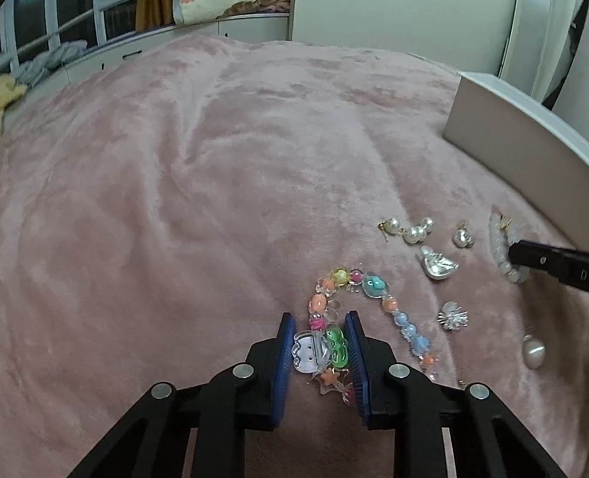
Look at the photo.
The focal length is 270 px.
The range from the camera to the surface at (266, 319) is 12 cm.
The range from the camera to the surface at (455, 65) is 103 cm.
From the lens, the pink blanket near (181, 215) is about 16 cm away.
The large pearl drop near (534, 351) has a depth from the camera of 12 cm.
The scene depth at the surface at (345, 331) is 11 cm.
Comparing the surface at (470, 52) with the surface at (100, 346), the nearer to the camera is the surface at (100, 346).
